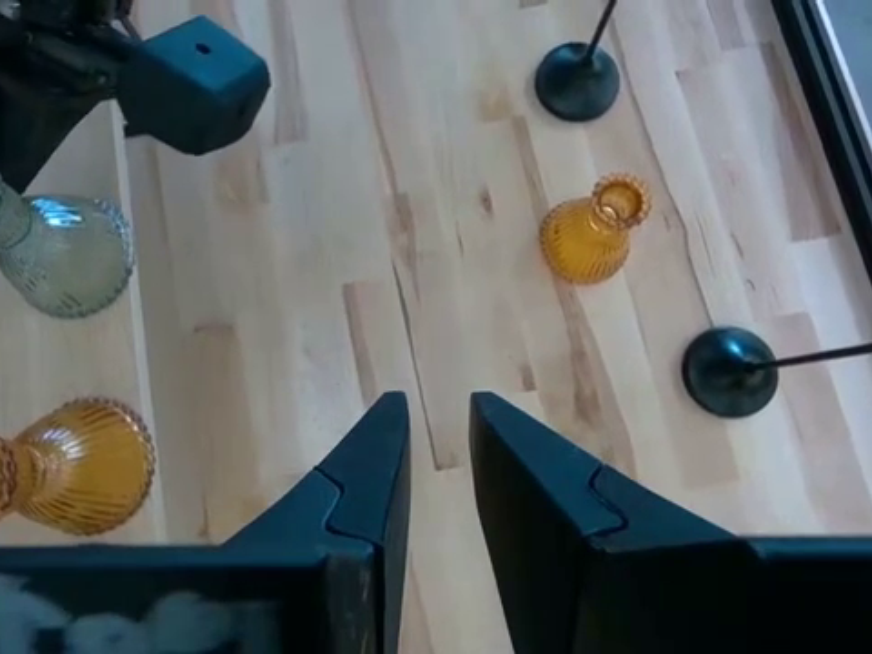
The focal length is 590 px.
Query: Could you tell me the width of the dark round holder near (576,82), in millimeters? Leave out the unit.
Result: 67
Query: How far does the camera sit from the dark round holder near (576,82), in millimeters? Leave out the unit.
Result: 475
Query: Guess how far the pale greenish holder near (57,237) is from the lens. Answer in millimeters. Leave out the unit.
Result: 299
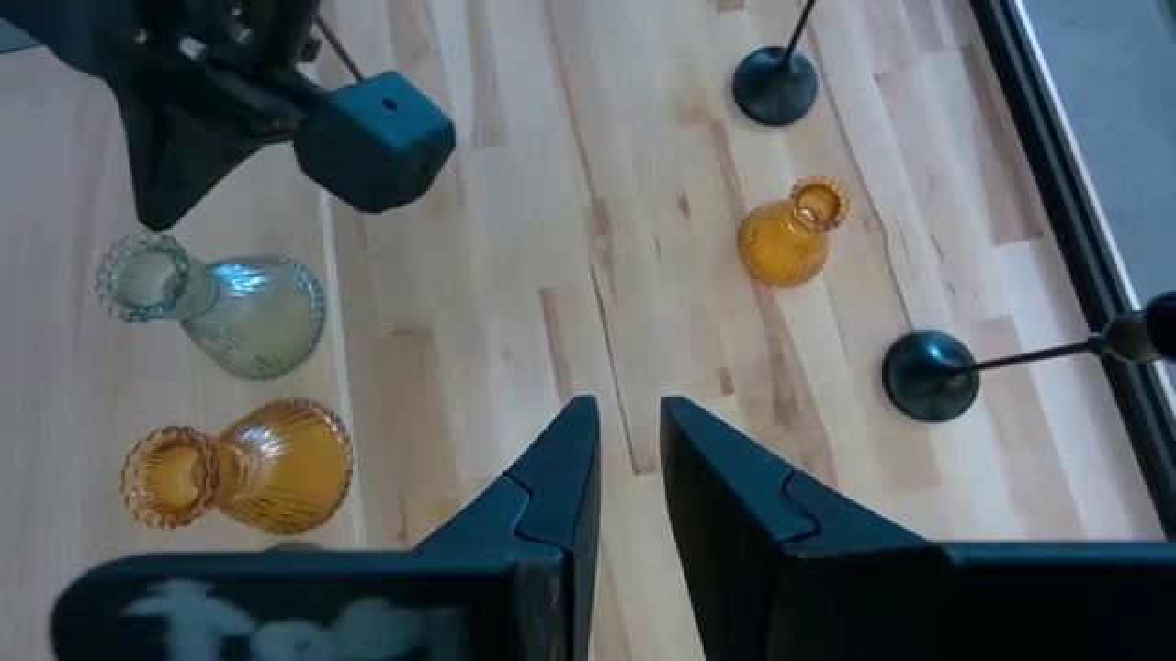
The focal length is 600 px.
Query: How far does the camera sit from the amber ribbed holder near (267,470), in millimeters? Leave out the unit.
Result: 278
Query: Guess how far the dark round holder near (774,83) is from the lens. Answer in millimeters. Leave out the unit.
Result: 479
